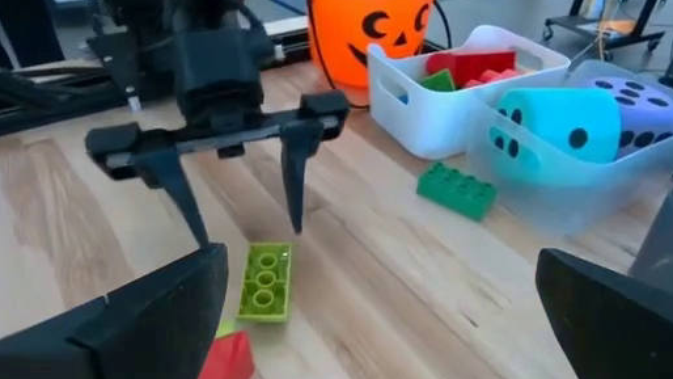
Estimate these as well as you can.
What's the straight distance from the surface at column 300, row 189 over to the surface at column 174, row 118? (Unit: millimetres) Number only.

262

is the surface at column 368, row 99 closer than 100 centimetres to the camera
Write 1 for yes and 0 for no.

1

